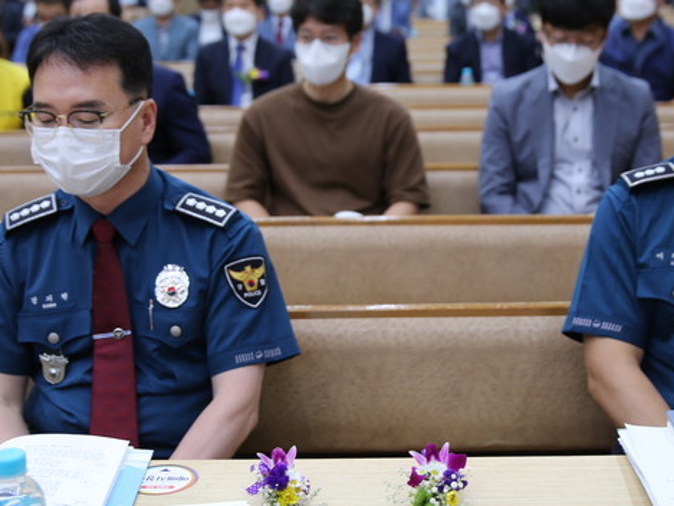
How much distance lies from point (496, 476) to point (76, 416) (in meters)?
0.82

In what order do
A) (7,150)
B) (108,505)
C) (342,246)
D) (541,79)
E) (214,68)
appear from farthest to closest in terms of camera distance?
(214,68), (7,150), (541,79), (342,246), (108,505)

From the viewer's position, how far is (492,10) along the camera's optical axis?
20.1ft

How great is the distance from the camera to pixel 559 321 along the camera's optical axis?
2022mm

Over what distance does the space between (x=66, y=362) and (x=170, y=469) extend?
16.9 inches

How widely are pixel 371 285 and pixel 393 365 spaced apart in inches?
27.8

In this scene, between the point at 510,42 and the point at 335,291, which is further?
the point at 510,42

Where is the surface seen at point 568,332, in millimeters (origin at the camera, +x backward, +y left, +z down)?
(-1874, -456, 157)

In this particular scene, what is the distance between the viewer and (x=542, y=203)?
325 cm

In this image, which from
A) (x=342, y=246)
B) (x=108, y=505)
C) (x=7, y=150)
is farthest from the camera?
(x=7, y=150)

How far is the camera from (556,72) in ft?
10.4

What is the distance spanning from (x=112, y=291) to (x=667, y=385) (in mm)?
1090

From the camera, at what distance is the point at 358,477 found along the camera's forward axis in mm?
1492

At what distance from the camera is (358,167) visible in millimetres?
3311

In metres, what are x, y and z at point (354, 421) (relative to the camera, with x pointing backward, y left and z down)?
(-2.04, -0.04, 0.36)

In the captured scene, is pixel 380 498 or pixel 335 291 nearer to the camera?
pixel 380 498

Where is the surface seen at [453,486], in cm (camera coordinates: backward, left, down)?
(-135, -17, 33)

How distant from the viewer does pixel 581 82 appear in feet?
10.5

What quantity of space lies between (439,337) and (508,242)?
0.73 meters

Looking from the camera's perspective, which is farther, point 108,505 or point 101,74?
point 101,74

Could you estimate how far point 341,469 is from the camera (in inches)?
60.0

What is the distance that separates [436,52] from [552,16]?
6299 mm

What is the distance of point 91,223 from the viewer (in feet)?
6.09
